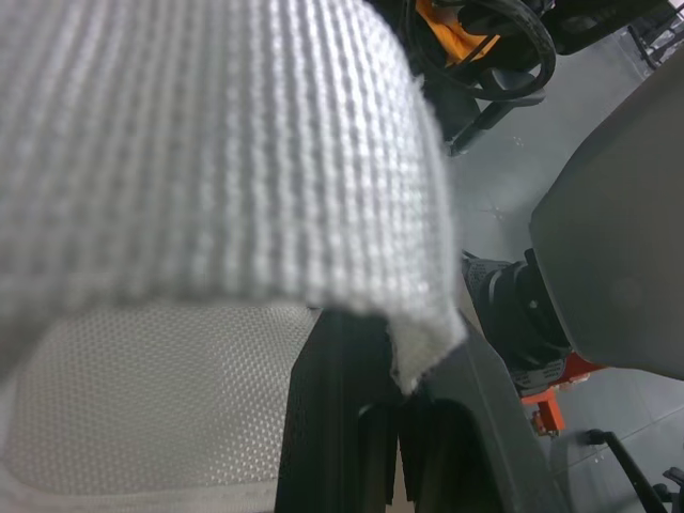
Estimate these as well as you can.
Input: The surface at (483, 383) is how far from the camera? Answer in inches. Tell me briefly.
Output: Seen from the camera, the surface at (483, 383) lies at a depth of 2.4 inches.
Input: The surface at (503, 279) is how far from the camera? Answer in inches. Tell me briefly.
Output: Seen from the camera, the surface at (503, 279) lies at a depth of 15.1 inches.
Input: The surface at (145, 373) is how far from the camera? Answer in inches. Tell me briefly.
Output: Seen from the camera, the surface at (145, 373) lies at a depth of 4.8 inches.
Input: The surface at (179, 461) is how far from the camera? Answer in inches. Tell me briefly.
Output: Seen from the camera, the surface at (179, 461) lies at a depth of 4.7 inches.
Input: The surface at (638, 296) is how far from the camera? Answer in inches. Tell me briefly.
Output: Seen from the camera, the surface at (638, 296) lies at a depth of 10.3 inches.
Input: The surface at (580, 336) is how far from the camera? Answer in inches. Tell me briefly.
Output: Seen from the camera, the surface at (580, 336) lies at a depth of 12.0 inches.
